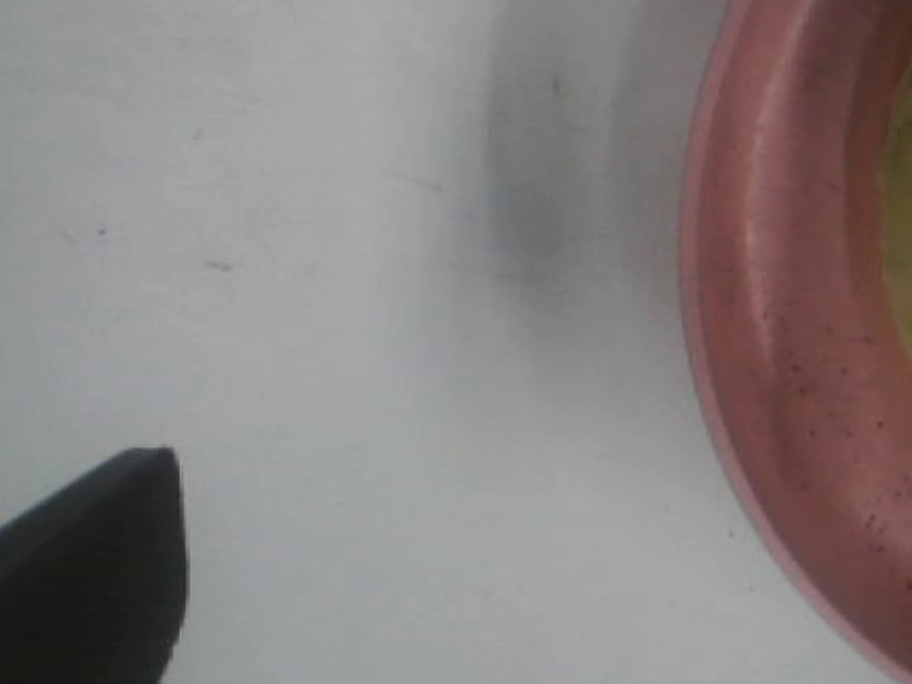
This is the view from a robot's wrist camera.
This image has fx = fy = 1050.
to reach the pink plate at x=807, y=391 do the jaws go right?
Yep
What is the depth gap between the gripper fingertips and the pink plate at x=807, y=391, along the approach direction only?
The pink plate at x=807, y=391: 0.08 m.
